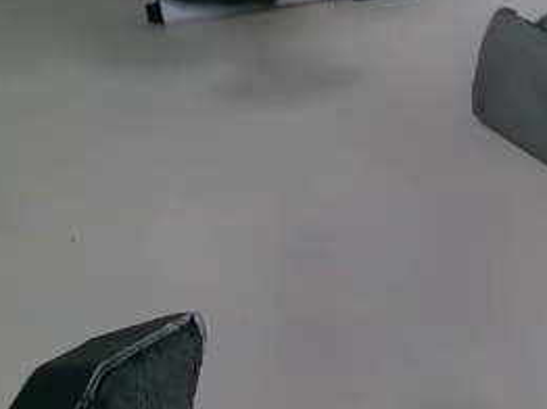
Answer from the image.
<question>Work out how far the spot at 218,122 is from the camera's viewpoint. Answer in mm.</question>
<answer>267 mm</answer>
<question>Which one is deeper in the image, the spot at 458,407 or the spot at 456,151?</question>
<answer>the spot at 456,151</answer>
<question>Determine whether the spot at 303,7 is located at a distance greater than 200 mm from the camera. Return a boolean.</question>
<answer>true</answer>
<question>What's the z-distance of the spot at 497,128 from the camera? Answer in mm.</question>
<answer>260 mm</answer>
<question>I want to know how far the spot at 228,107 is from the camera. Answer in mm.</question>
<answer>272 mm</answer>
